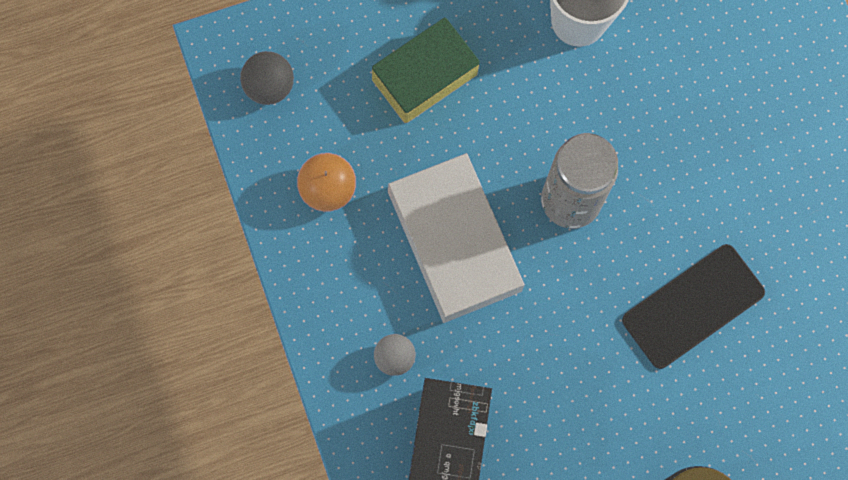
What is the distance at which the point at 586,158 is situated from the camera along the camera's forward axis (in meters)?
1.720

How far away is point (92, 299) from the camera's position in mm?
2770

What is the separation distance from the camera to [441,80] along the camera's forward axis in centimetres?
184.7

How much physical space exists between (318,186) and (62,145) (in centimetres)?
113.8

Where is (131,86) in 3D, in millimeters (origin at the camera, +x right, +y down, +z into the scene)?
(-480, -252, 2857)

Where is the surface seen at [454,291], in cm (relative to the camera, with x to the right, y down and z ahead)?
(3.1, 5.3, 179.8)

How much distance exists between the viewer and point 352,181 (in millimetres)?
1816

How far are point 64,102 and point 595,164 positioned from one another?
4.482ft

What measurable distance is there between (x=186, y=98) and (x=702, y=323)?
1.274 m

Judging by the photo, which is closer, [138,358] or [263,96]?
[263,96]

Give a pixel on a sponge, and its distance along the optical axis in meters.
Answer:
(425,70), 1.849 meters

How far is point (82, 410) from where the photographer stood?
2728 mm

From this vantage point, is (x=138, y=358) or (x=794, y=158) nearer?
(x=794, y=158)

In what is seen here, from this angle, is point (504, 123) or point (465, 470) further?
point (504, 123)

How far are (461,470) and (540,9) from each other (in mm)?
528

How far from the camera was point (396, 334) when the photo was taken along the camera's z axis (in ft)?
5.878

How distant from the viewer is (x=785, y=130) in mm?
1889

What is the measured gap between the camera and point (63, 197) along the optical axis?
2.808 m
